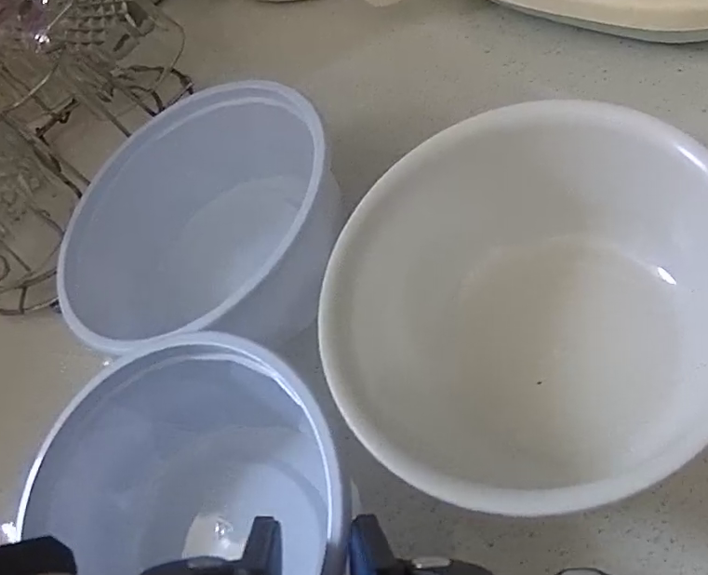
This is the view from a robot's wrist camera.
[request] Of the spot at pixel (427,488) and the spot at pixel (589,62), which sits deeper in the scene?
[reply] The spot at pixel (589,62)
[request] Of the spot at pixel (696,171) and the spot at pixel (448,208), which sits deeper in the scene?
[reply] The spot at pixel (448,208)
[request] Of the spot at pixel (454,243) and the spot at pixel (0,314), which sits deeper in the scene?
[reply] The spot at pixel (0,314)
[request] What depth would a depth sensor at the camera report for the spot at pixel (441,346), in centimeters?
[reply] 20.8 cm
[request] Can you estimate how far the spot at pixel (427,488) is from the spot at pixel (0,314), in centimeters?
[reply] 28.4 cm
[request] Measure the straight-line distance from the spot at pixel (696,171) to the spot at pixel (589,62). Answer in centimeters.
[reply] 11.1 cm
